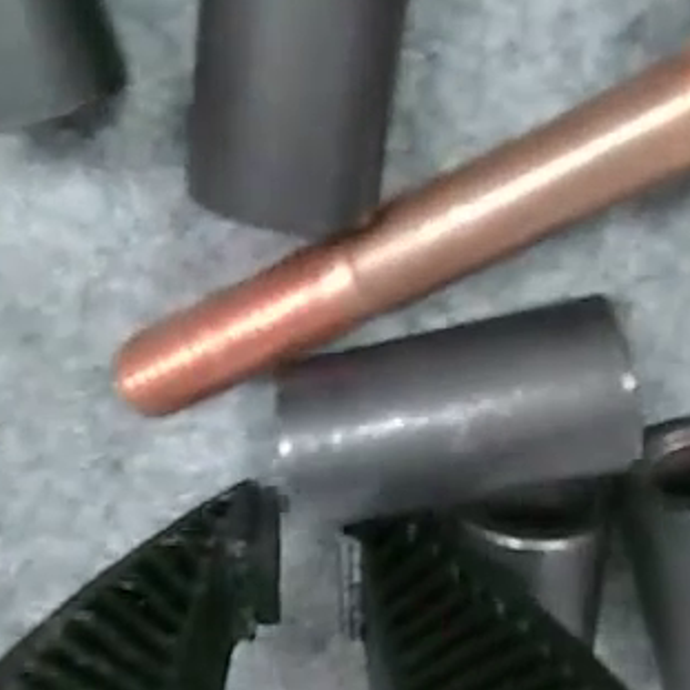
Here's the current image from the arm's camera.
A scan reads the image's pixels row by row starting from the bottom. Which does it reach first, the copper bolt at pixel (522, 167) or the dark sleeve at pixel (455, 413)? the dark sleeve
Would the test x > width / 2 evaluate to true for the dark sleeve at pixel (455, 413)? yes
